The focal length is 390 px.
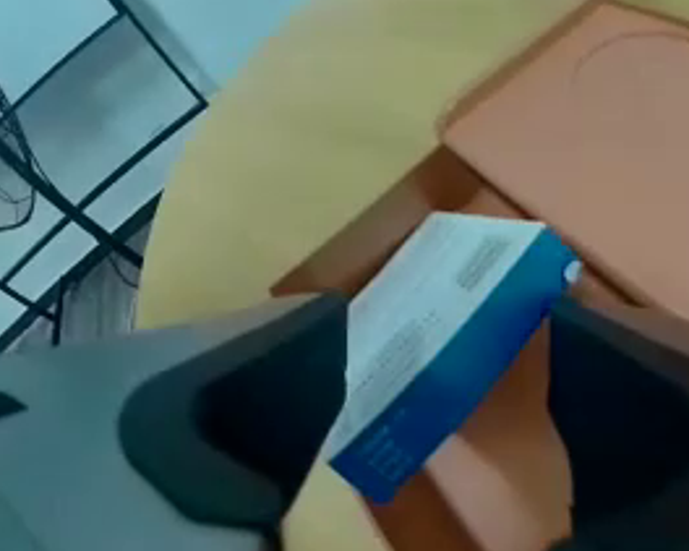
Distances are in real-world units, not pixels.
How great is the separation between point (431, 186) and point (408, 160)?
88mm

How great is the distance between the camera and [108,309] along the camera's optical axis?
6.510 ft

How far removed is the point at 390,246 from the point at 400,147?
0.114m

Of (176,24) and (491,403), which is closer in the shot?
(491,403)

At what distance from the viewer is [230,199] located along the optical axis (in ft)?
1.274

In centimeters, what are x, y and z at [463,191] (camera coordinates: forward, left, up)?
(22.2, -6.8, 4.6)

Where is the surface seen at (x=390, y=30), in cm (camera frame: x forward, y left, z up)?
(40.1, -4.2, 28.2)

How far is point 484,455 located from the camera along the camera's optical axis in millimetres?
181

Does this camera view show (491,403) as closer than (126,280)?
Yes

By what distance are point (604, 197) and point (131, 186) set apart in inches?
88.06

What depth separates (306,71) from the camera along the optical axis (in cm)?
44.6

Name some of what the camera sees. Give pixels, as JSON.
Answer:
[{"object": "white-and-blue package", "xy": [465, 296]}]

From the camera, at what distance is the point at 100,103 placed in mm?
1577

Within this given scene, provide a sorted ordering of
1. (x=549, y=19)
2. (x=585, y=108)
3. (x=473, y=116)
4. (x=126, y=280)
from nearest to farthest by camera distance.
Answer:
(x=585, y=108) < (x=473, y=116) < (x=549, y=19) < (x=126, y=280)

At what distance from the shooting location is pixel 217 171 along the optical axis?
0.430m

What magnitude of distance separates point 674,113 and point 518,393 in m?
0.148

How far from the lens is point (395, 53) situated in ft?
1.219

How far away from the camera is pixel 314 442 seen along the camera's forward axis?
0.103 metres
